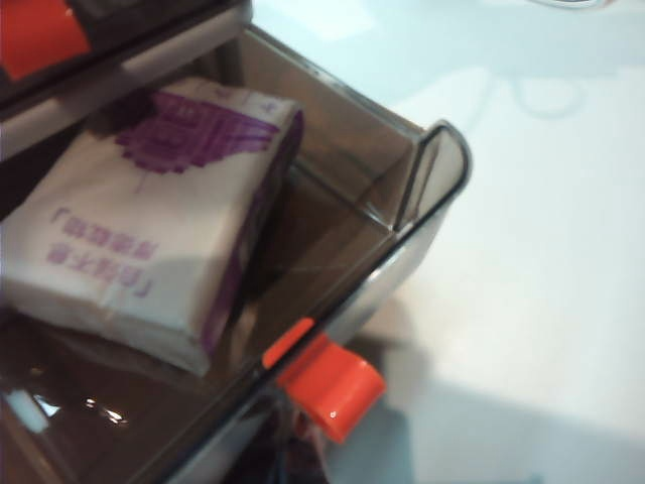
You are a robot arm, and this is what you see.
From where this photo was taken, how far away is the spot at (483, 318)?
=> Approx. 9.2 inches.
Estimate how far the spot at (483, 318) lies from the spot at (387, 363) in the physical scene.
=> Approx. 2.2 inches.
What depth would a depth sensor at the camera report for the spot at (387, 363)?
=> Approx. 8.7 inches.
